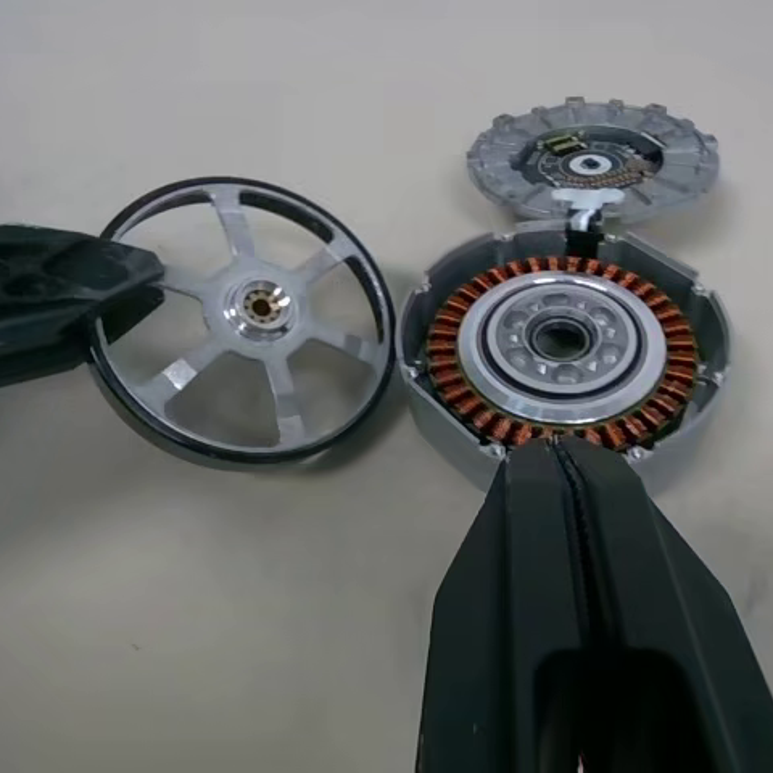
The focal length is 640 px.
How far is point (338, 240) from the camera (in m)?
0.20
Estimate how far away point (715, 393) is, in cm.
16.1
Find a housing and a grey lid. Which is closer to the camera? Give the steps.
Housing: at (562, 347), depth ≈ 17.9 cm
Grey lid: at (591, 155), depth ≈ 24.2 cm
Depths: 17.9 < 24.2
Closer to the camera: housing
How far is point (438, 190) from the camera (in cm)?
26.3
